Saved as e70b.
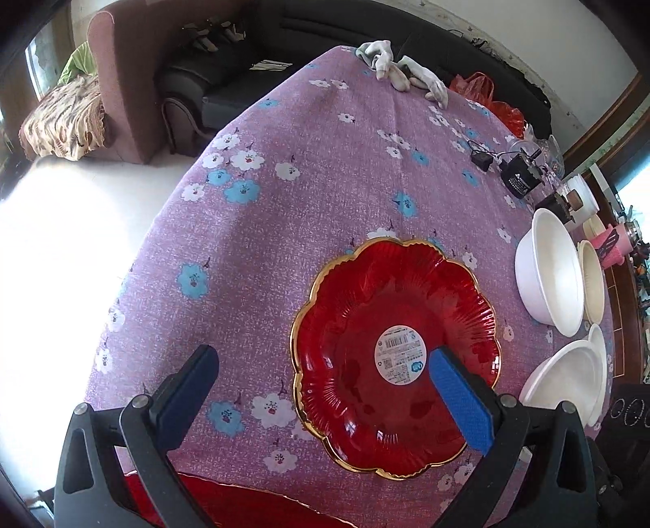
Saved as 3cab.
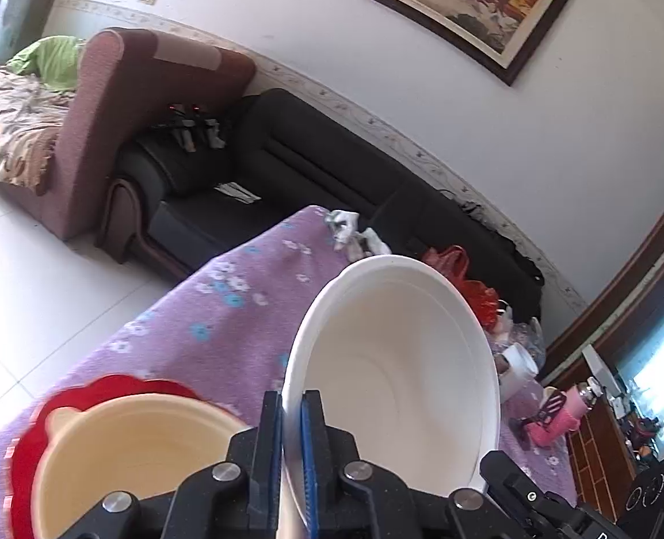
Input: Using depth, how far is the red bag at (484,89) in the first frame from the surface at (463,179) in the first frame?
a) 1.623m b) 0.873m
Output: b
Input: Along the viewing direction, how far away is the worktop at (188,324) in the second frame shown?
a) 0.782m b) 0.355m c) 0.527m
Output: b
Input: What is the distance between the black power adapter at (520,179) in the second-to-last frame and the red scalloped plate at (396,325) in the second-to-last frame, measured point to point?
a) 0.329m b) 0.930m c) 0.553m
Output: a
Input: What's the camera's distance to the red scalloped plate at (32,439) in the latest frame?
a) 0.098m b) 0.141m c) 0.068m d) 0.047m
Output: b
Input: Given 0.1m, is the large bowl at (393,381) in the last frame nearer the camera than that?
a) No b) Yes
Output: a
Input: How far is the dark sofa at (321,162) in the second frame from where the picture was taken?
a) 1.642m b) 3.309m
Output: a
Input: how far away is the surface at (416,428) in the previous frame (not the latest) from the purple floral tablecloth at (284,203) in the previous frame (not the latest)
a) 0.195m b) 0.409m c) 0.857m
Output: a
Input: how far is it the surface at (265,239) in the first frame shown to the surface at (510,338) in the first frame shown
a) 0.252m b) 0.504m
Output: a
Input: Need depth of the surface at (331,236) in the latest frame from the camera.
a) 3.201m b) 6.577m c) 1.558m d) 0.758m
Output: d
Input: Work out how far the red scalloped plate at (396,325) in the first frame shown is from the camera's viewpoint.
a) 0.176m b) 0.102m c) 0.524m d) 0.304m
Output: a
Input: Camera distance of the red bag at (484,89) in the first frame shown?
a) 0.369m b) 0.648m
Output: b
